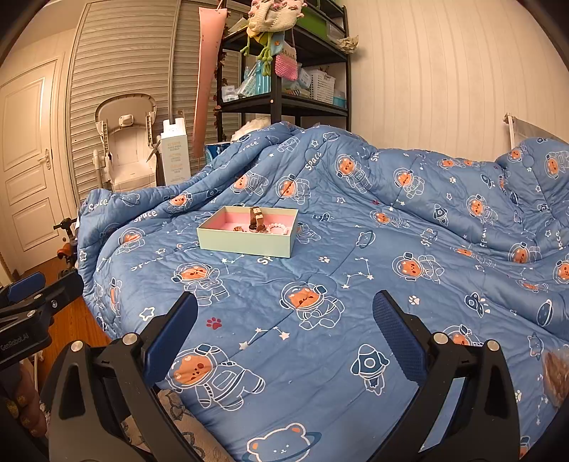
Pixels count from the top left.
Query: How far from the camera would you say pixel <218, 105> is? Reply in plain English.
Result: Relative to the camera, pixel <218, 105> sits at a depth of 110.0 cm.
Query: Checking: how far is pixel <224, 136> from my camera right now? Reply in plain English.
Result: Measured from the camera, pixel <224, 136> is 121.5 cm away.
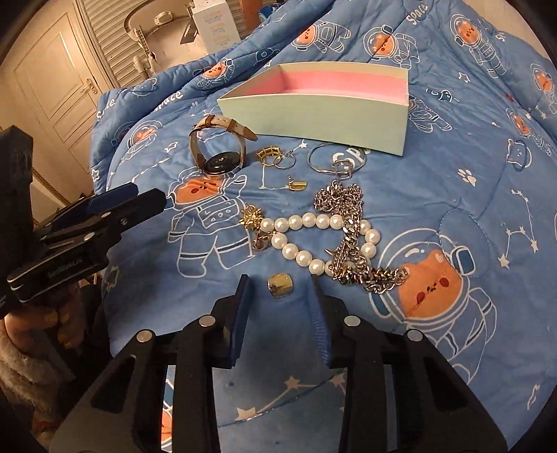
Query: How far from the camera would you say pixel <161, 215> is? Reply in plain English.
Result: Relative to the camera, pixel <161, 215> sits at a depth of 17.3 cm.
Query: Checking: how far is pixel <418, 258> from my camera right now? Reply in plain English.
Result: Measured from the camera, pixel <418, 258> is 11.0 cm away.
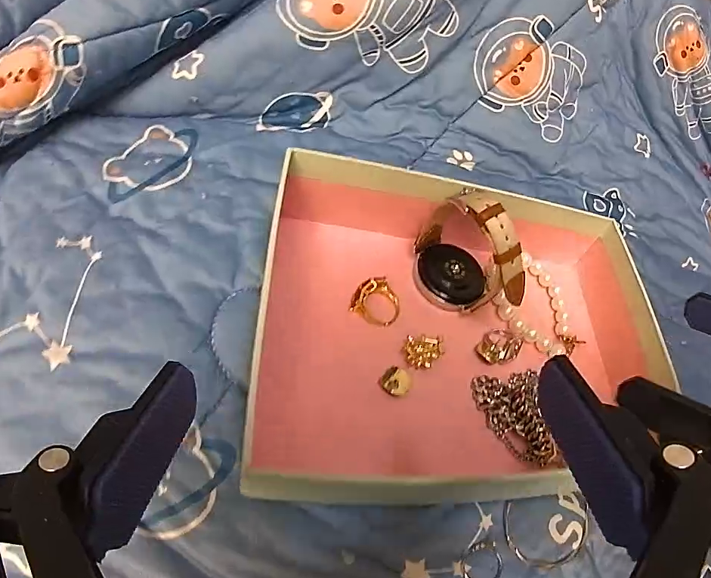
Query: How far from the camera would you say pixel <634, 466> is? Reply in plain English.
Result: Relative to the camera, pixel <634, 466> sits at a depth of 6.8 cm.
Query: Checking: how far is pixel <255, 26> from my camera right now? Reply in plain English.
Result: Measured from the camera, pixel <255, 26> is 24.5 cm away.
